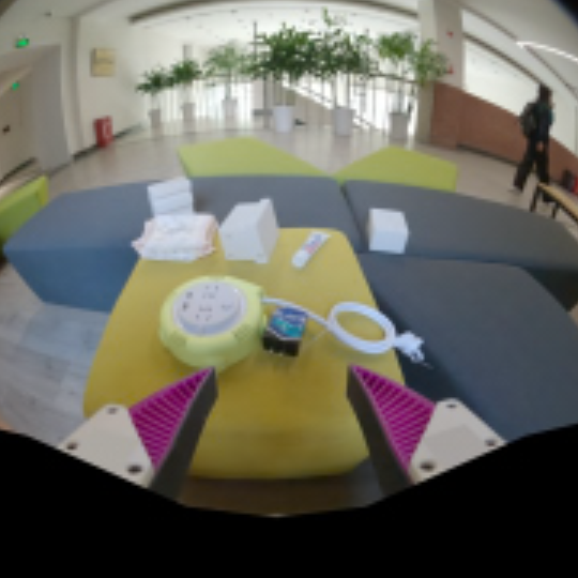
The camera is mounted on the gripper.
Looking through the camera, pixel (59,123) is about 2.78 m away.
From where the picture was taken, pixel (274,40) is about 2.63 m away.
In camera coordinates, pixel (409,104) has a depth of 3.66 m.
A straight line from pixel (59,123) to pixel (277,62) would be 3.74 m long.
